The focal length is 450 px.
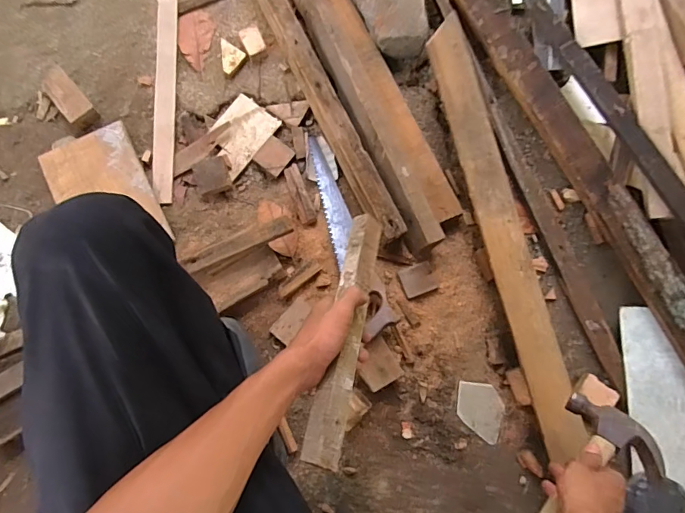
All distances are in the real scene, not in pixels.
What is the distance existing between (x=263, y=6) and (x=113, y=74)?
13.01 inches

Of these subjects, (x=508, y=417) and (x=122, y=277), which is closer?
(x=122, y=277)

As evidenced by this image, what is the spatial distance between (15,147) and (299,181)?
558 millimetres

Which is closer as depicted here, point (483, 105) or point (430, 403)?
point (430, 403)

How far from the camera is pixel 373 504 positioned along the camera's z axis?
73.8cm

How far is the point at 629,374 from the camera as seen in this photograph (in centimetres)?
79.5

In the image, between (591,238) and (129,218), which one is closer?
(129,218)

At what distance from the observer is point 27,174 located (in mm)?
818

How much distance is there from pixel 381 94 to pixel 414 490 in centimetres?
70.0

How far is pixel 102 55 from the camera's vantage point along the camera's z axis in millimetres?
892

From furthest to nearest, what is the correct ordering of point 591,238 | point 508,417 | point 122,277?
1. point 591,238
2. point 508,417
3. point 122,277

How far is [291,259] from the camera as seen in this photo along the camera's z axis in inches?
32.41

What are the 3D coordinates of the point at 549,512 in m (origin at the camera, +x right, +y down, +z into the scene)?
(0.248, 0.312, 0.565)

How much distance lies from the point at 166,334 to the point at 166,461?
9.9 centimetres

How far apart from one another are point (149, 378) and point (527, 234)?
2.373 ft

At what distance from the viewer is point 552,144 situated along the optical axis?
864mm

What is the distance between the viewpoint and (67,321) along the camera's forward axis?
0.319m

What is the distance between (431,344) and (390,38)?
1.867 ft

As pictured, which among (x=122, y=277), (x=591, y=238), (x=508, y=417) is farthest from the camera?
(x=591, y=238)

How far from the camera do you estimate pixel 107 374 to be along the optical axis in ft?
1.071

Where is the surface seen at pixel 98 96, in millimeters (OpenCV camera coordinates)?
(-486, -316, 868)

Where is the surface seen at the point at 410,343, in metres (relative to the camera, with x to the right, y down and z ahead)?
(0.117, 0.156, 0.810)

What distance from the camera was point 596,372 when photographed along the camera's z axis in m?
0.820
